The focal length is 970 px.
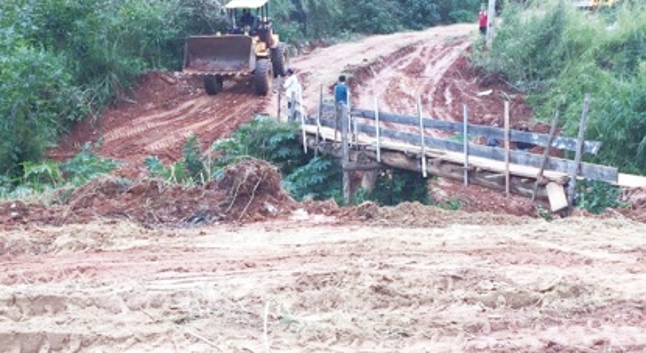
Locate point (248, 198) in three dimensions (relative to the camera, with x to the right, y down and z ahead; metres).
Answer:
(-0.89, 0.26, 11.46)

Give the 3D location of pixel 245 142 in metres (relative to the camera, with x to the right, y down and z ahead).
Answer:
(-1.38, -0.61, 17.11)

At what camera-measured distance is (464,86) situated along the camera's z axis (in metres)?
24.6

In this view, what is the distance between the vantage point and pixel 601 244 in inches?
383

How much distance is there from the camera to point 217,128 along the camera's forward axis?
63.1 feet

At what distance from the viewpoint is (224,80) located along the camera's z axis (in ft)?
70.9

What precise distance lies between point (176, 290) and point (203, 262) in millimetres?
1176

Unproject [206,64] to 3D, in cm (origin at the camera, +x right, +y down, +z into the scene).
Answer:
(-259, -248, 2143)

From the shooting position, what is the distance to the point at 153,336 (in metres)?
6.64

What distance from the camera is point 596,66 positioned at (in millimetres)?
21913

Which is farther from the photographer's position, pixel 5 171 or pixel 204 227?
pixel 5 171

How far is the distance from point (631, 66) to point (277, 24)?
33.9 feet

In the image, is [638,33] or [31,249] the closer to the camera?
[31,249]

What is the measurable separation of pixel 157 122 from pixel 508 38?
10.3 metres

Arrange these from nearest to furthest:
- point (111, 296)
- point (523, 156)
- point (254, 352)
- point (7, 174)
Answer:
point (254, 352) < point (111, 296) < point (523, 156) < point (7, 174)

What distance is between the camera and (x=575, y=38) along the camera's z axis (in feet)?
77.6

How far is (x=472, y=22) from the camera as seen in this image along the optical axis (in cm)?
3575

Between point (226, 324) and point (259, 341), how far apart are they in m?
0.39

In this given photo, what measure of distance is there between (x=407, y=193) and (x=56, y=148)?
7081 mm

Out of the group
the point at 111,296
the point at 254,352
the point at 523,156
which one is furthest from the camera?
the point at 523,156

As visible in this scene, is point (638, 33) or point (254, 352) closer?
point (254, 352)

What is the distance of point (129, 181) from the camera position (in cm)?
1191

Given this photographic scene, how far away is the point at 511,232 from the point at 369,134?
220 inches
